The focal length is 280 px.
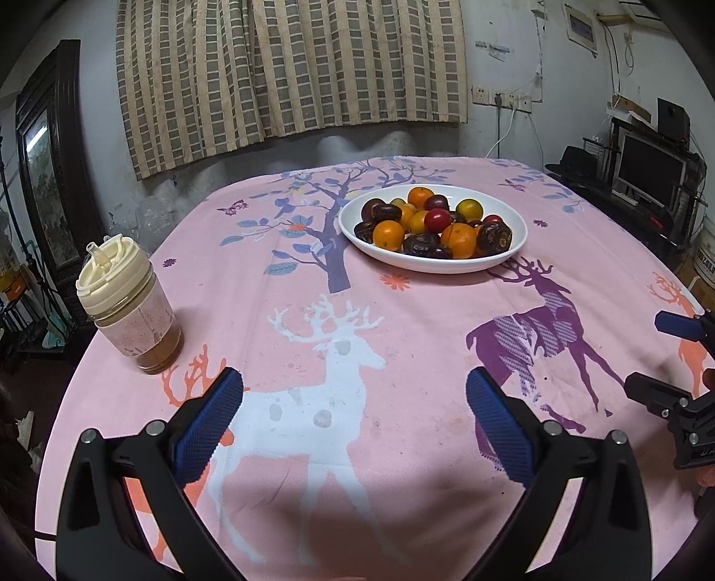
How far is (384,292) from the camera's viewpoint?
0.272 m

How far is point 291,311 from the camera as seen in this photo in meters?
0.266

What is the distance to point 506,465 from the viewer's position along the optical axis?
6.6cm

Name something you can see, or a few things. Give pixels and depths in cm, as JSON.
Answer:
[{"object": "pink tabletop", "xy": [402, 339], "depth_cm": 22.6}]

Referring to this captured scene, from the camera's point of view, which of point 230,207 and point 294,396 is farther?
point 230,207

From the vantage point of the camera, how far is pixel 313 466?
5.90 inches

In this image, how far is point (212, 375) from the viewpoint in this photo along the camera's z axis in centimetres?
21.0

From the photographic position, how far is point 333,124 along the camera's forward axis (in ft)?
2.995

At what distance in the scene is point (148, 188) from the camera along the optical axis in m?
0.970

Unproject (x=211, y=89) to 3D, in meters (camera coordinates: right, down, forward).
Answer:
(-0.505, -0.728, 0.674)

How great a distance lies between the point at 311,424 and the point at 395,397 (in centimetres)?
6.3

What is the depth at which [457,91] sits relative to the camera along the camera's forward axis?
2.525 feet

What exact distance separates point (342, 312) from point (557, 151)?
1493mm

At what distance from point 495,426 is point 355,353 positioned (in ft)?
0.491

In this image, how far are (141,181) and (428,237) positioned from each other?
135.7cm

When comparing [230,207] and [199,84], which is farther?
[199,84]

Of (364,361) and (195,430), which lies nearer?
(195,430)

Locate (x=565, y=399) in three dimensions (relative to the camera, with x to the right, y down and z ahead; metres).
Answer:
(0.166, 0.082, 0.157)
